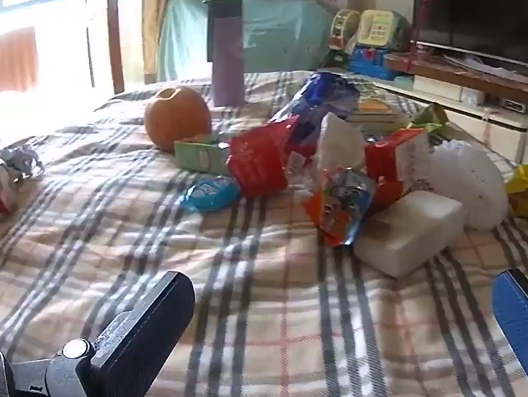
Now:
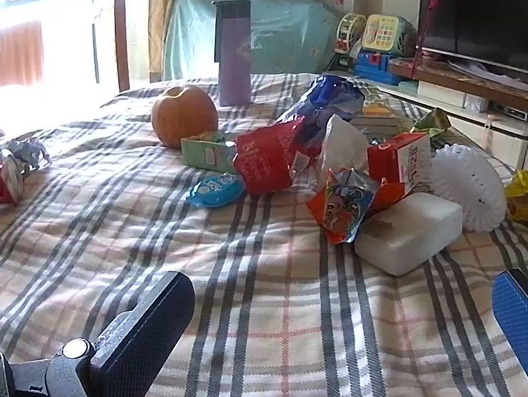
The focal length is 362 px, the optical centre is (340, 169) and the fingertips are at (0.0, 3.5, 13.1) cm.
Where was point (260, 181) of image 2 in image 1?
[255, 183]
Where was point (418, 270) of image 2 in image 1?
[419, 271]
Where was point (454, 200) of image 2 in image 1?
[454, 197]
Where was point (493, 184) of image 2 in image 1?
[493, 180]
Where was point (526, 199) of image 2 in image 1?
out of view
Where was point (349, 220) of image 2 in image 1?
[347, 221]
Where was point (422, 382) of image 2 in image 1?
[426, 389]
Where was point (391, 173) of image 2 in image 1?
[389, 171]
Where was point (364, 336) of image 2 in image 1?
[365, 342]
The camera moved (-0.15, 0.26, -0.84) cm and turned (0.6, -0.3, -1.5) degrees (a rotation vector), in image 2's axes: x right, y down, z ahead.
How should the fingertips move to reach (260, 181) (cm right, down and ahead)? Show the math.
Match in image 1: (255, 183)
Lens distortion: small
With the camera's turn undone = (255, 183) rotated by (-0.6, 0.3, 1.5) degrees = (257, 185)
Disparity in y = 185 − 181 = 4 px, too small to triangulate
Depth by eye ≈ 32.8 cm
Right of the camera ≈ -7.4 cm
Down from the camera ≈ 1.1 cm
From the fingertips = (right, down, depth) − fingertips = (-7.4, 1.1, 32.8) − (0.0, 3.5, 13.1) = (-7.4, -2.4, 19.7) cm
Is that point where the fingertips would close? no
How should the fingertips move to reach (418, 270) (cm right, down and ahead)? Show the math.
Match in image 1: (419, 271)
Lens distortion: small
With the camera's turn undone = (419, 271) rotated by (-0.6, 0.3, 1.5) degrees = (418, 277)
Disparity in y = 277 − 270 = 7 px, too small to triangulate
Depth by eye ≈ 25.9 cm
Right of the camera ≈ 5.8 cm
Down from the camera ≈ 7.5 cm
From the fingertips = (right, down, depth) − fingertips = (5.8, 7.5, 25.9) − (0.0, 3.5, 13.1) = (5.8, 4.0, 12.8) cm
Is that point where the fingertips would close? no
